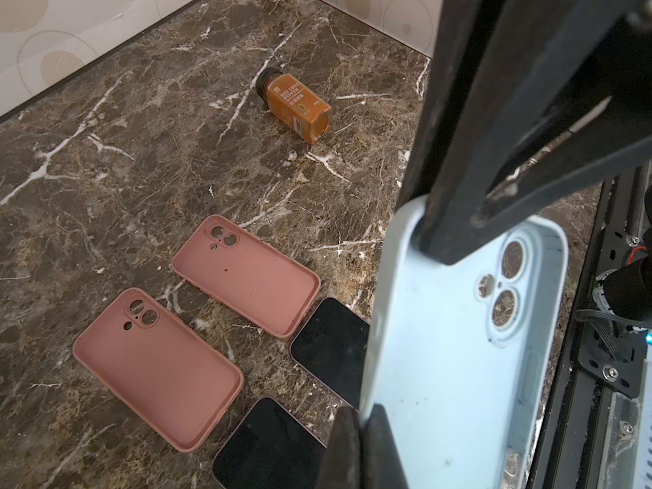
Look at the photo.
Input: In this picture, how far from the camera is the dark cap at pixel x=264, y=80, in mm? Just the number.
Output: 430
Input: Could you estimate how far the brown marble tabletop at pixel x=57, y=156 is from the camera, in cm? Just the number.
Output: 41.8
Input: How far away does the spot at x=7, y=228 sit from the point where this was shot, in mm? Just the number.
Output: 377
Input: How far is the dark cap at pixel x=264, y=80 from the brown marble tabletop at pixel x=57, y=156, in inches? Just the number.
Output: 10.4
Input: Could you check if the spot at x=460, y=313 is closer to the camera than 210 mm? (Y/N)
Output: Y
